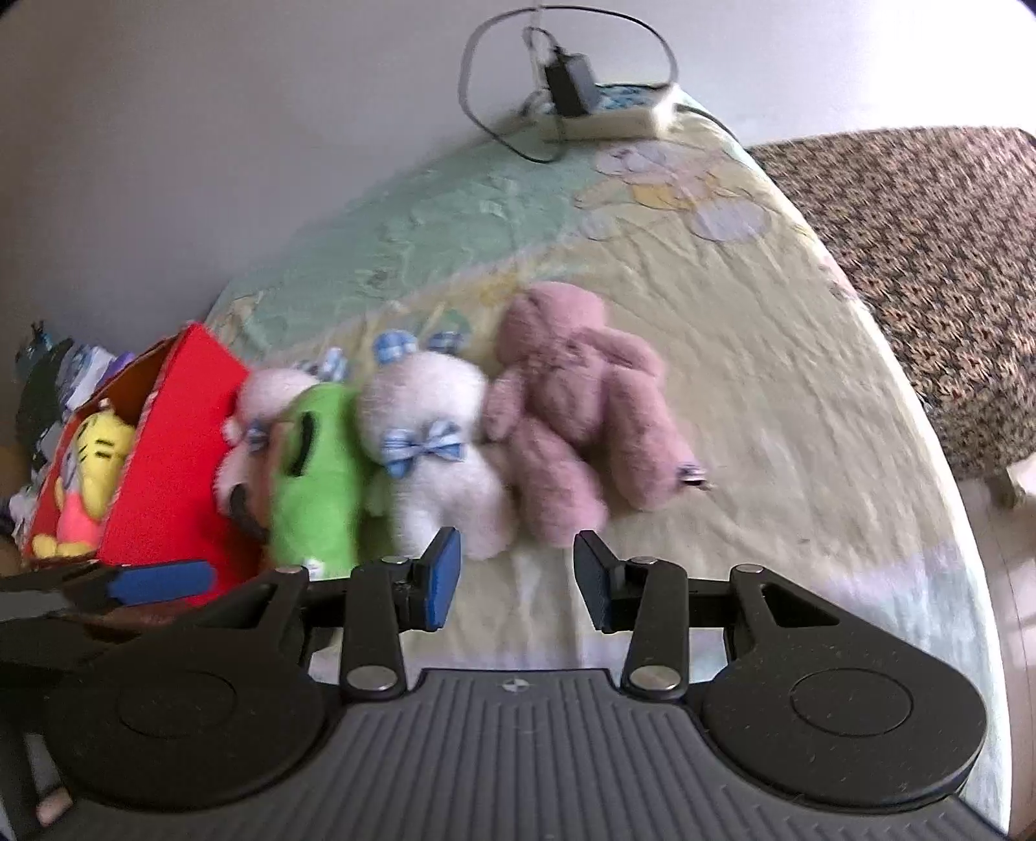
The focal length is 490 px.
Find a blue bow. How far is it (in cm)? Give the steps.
Pixel: (401, 447)
Endpoints: (381, 458), (460, 434)
Size in the image = √((460 − 381)² + (458 − 434)²) = 83 px
True size ≈ 4.2 cm
Distance = focal length × true size / size in the image = 490 × 4.2 / 83 = 24.8 cm
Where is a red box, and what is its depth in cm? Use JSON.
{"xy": [178, 393], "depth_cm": 26.8}
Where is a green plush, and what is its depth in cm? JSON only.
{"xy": [322, 468], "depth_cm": 24.2}
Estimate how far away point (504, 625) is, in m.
0.219
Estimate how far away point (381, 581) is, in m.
0.084
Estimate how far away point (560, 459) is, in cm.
22.5
